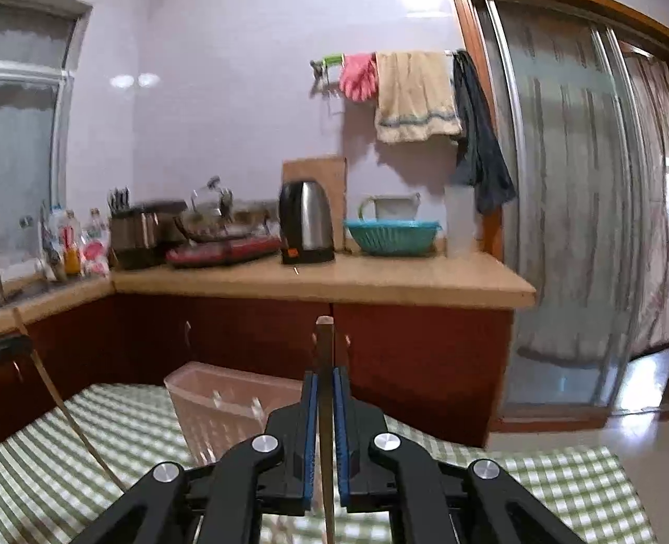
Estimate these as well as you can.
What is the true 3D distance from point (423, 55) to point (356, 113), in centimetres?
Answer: Around 34.3 cm
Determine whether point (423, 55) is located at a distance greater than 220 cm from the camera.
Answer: No
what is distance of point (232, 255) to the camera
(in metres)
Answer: Around 0.851 m
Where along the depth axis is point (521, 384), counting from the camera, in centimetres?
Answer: Around 133.4 cm
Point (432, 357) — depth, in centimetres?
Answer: Around 60.8 cm
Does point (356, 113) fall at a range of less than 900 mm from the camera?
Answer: No
